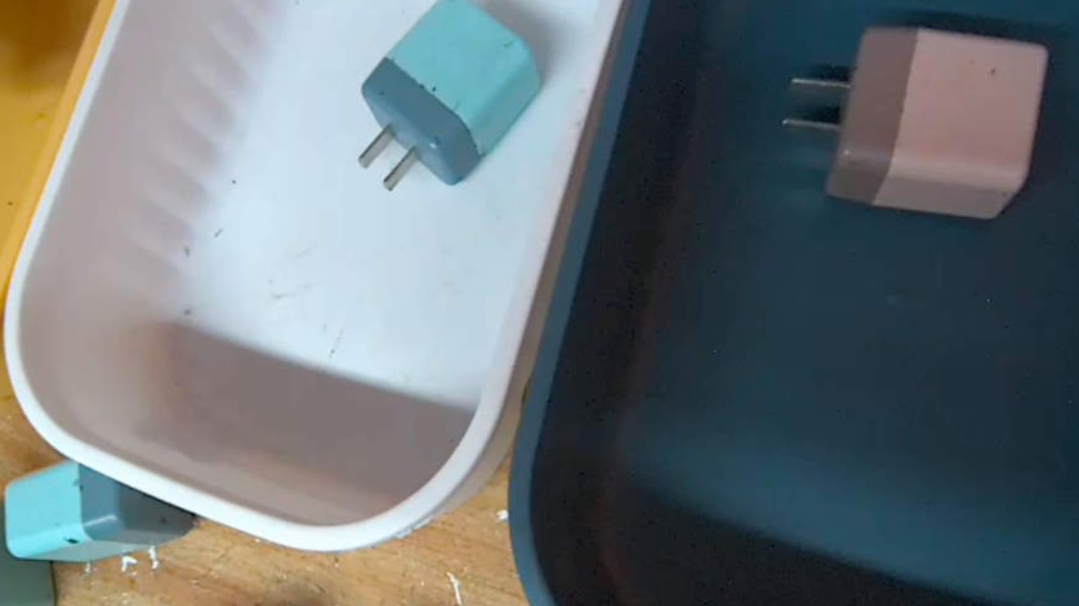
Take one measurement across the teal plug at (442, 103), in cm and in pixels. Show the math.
Actual size ≈ 4.5 cm
Opposite edges: (388, 56), (492, 147)
Size in pixels = sqrt((492 - 388)^2 + (147 - 56)^2) = 138 px
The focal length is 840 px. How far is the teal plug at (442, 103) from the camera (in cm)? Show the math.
Depth = focal length * actual size / size in pixels = 840 * 4.5 / 138 = 27.4 cm
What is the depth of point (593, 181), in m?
0.210
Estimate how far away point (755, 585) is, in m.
0.237
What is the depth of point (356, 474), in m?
0.281
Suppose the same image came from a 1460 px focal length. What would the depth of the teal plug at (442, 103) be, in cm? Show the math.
Depth = focal length * actual size / size in pixels = 1460 * 4.5 / 138 = 47.6 cm
